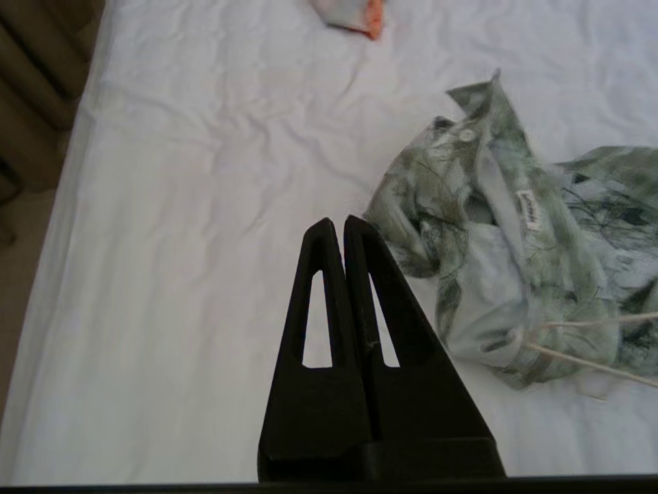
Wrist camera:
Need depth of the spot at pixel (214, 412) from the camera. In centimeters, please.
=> 45.0 centimeters
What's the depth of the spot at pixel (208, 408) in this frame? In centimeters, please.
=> 45.1 centimeters
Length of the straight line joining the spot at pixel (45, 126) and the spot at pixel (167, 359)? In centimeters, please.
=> 115.6 centimeters
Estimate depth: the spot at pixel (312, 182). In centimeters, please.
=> 54.9 centimeters
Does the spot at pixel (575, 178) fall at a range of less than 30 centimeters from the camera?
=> Nope
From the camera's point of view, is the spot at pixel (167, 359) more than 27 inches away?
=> Nope
